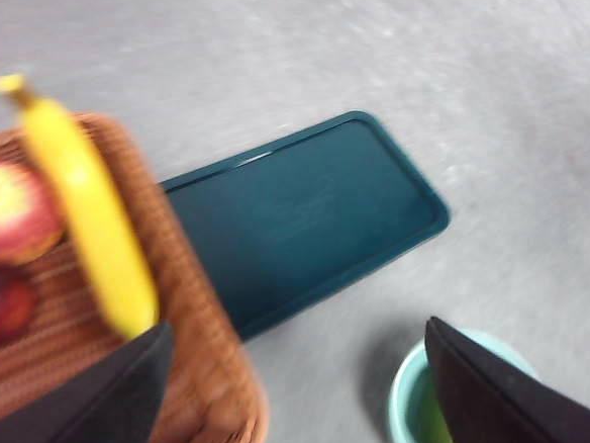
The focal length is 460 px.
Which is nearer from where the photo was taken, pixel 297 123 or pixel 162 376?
pixel 162 376

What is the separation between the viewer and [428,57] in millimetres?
568

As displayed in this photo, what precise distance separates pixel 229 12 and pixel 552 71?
419 millimetres

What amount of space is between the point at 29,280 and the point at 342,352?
24.6cm

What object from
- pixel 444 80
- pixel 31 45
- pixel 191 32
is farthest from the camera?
pixel 444 80

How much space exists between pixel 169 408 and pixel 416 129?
36.9cm

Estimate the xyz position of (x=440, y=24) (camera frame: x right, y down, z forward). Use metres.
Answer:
(0.192, -0.259, 0.605)

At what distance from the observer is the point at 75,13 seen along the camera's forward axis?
499 millimetres

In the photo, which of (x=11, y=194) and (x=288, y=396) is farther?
(x=288, y=396)

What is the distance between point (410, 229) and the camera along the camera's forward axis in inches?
17.29

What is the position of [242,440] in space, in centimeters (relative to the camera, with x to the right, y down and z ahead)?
(-3.1, 12.9, 27.2)

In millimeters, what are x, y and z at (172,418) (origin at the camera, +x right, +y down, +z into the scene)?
(-86, 138, 325)

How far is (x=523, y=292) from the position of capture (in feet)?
1.412

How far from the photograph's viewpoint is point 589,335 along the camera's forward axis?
421 mm

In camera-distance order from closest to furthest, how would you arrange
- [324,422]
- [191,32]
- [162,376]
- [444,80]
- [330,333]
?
[162,376]
[324,422]
[330,333]
[191,32]
[444,80]

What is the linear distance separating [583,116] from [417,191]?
275 mm

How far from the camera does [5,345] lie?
32.8 cm

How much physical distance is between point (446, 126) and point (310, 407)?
0.337 metres

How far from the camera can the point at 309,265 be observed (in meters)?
0.403

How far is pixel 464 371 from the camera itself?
9.6 centimetres

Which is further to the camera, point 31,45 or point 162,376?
point 31,45

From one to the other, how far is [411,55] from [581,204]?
0.260 meters

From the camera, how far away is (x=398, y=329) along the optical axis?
1.286 feet
